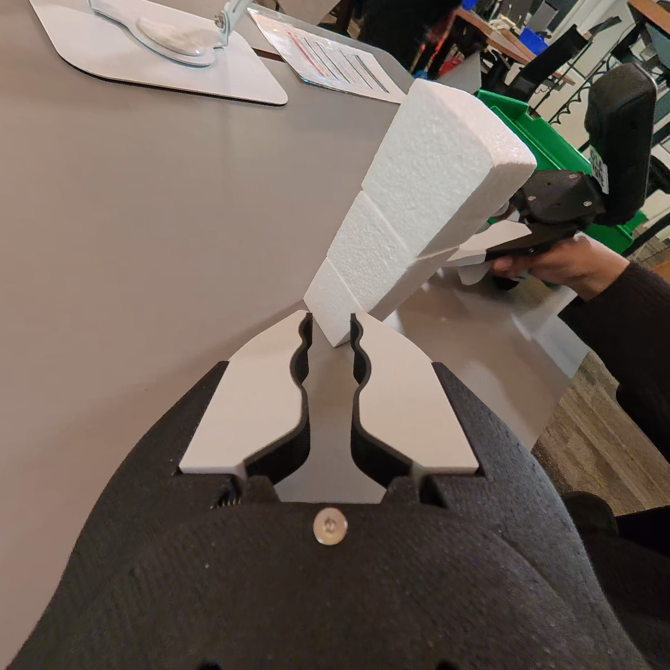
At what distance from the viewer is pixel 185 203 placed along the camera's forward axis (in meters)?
0.221

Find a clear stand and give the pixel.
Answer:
(163, 68)

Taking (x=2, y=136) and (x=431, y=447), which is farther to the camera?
(x=2, y=136)

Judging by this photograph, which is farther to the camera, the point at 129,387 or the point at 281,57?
the point at 281,57

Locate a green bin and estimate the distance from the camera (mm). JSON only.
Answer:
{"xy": [551, 145], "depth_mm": 497}

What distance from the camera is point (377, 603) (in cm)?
4.1

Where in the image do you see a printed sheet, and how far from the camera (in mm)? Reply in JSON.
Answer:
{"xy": [333, 65], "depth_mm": 488}

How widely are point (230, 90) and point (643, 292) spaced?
47.8cm

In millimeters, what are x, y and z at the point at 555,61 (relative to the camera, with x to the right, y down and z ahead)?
(1840, -2286, 2347)

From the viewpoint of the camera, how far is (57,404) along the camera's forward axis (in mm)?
133

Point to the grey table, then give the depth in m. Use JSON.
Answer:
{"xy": [145, 217], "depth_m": 0.200}

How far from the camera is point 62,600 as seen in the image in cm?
4.5

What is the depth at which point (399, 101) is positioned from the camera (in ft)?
1.760

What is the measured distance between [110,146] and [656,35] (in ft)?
6.120

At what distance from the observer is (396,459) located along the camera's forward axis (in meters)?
0.065

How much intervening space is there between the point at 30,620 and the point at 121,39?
0.444 metres

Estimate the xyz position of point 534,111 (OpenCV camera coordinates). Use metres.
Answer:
(2.466, -2.768, 3.476)

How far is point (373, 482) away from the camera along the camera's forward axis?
17.8 cm

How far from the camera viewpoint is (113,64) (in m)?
0.256

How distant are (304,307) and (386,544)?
7.26 inches

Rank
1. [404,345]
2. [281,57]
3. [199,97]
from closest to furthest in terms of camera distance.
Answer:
[404,345] → [199,97] → [281,57]
